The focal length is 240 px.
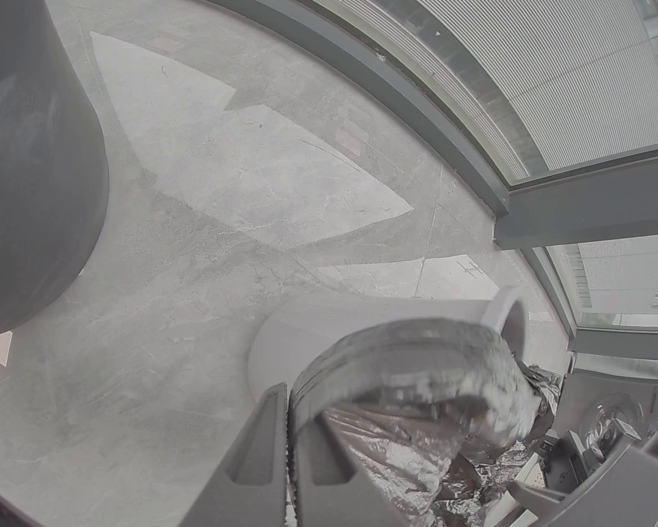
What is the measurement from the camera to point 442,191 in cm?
50.1

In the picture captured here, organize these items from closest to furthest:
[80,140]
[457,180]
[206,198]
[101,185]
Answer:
[80,140]
[101,185]
[206,198]
[457,180]

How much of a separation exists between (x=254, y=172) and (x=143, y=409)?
13.45 inches

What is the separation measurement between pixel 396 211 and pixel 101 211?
1.433 ft

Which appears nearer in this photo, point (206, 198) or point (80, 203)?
point (80, 203)

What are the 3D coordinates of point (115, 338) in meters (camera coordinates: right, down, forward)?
(-0.245, 0.090, 0.211)

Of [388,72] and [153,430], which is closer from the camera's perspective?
[153,430]

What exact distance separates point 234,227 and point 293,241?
82 millimetres

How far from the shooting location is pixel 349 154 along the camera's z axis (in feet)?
1.242

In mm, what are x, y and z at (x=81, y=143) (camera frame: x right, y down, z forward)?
(-201, -103, 126)

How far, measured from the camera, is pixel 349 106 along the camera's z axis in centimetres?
38.2

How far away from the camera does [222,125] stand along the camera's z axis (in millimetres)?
280

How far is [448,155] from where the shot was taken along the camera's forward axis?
1.659ft

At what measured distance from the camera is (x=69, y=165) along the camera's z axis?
0.111 meters

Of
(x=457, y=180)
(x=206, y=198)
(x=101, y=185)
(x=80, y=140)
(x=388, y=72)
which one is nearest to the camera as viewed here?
(x=80, y=140)

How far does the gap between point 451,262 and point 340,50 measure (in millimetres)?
459

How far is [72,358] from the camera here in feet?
0.591

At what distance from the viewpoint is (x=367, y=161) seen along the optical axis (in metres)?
0.397

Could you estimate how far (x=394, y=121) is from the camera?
43.4 centimetres

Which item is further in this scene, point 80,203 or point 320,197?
point 320,197

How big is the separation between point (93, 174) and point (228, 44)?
0.964 ft

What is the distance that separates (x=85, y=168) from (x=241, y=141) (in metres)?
0.198

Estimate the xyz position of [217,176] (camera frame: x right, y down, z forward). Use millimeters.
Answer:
(-139, -112, 280)
